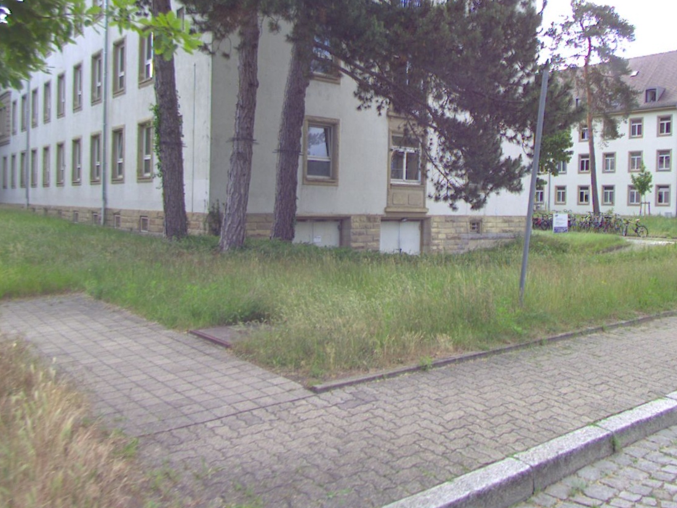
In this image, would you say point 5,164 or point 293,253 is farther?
point 5,164

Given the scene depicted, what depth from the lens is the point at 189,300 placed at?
7362 millimetres

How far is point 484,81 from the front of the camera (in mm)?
15513

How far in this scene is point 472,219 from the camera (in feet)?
85.3

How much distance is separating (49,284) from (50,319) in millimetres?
2026

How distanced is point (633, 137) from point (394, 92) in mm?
54961

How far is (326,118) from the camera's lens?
2079 cm

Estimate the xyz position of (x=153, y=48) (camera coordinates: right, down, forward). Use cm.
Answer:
(-116, -124, 377)

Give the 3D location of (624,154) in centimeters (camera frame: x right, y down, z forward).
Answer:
(3104, -1034, 6513)

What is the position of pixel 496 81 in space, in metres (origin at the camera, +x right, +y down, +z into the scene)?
(3.50, -3.66, 13.20)

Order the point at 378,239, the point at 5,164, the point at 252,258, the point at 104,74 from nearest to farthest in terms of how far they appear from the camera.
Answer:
the point at 252,258 → the point at 378,239 → the point at 104,74 → the point at 5,164

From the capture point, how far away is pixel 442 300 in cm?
647

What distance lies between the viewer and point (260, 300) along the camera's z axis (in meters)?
6.93

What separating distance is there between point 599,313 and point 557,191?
69191mm

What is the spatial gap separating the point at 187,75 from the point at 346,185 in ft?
21.2

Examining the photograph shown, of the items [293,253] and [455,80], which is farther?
[455,80]

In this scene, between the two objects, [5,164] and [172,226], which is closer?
[172,226]

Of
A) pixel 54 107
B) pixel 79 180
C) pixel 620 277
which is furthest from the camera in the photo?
pixel 54 107

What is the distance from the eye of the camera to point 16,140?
3943cm

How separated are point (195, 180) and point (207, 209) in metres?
1.25

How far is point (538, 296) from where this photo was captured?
757 centimetres

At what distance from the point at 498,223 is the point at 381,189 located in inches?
279

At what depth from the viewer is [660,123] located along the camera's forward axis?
203 feet
